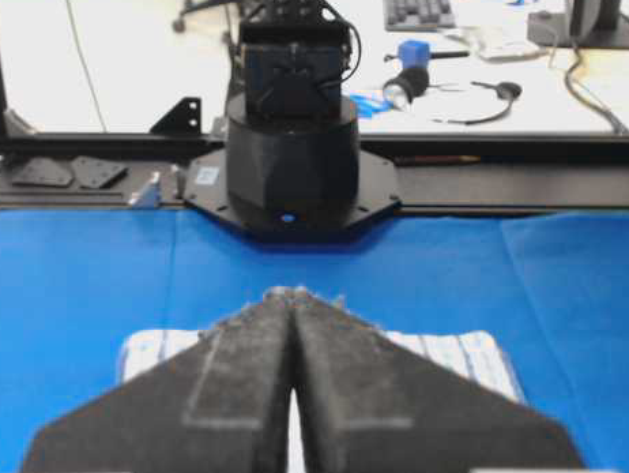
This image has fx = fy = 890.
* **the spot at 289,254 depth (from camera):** 778 mm
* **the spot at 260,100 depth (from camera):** 760 mm
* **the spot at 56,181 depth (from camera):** 891 mm
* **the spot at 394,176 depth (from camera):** 877 mm
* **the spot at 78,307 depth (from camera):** 692 mm
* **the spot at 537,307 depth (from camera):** 714 mm
